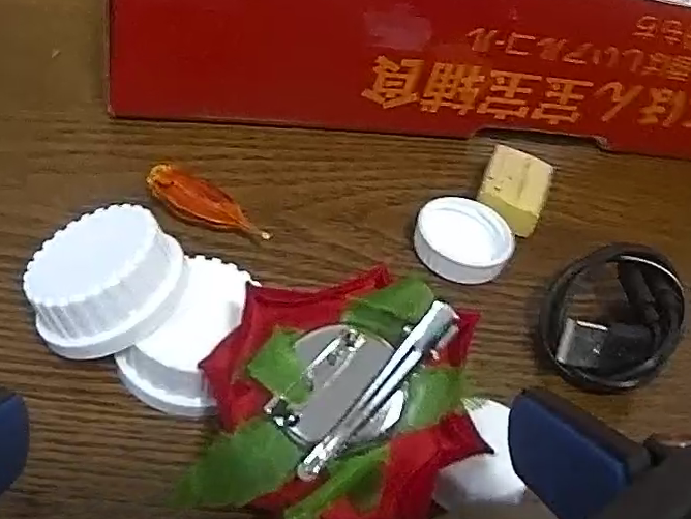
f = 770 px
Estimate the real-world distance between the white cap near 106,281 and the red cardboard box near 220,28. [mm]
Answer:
I'd say 101 millimetres.
